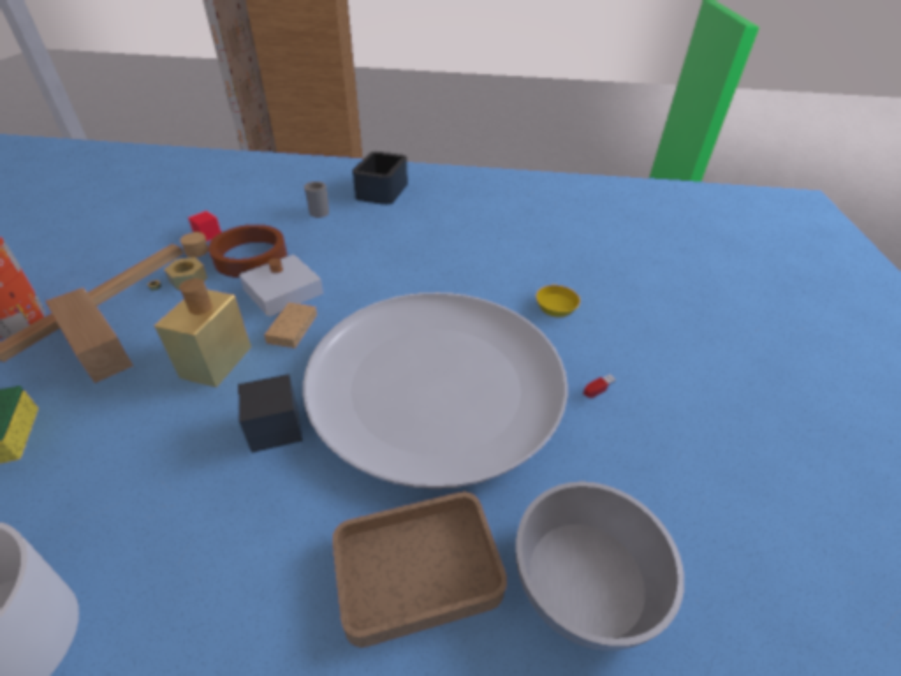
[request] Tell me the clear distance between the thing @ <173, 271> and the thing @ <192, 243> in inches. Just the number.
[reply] 1.3
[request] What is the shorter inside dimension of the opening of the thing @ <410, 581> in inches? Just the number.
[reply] 2.9
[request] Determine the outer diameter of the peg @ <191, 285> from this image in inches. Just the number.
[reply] 0.8
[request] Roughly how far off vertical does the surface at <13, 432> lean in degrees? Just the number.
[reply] 2
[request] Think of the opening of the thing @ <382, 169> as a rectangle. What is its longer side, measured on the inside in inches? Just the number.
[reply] 2.9
